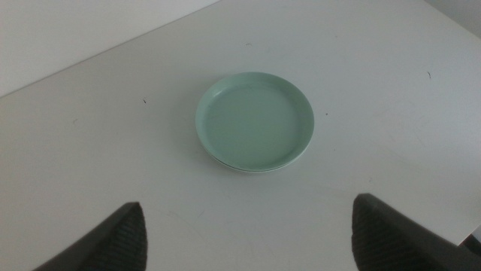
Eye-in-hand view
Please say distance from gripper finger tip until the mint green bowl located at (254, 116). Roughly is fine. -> Approx. 18 in.
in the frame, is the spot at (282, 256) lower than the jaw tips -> Yes.
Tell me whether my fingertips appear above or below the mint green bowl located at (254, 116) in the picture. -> Below.
